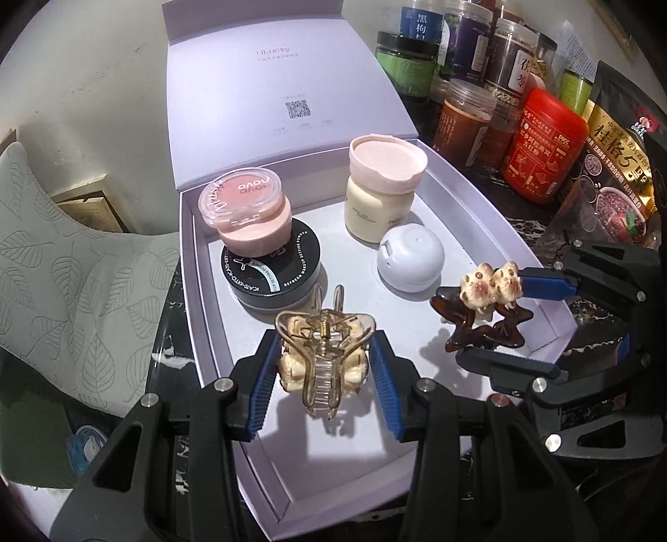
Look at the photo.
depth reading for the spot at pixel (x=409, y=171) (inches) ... 6.3
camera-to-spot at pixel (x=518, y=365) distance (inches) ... 3.3
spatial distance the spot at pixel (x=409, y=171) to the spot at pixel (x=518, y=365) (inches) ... 5.4
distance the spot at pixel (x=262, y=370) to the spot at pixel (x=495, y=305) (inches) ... 4.3
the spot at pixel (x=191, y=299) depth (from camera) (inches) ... 5.0
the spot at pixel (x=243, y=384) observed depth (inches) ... 3.1
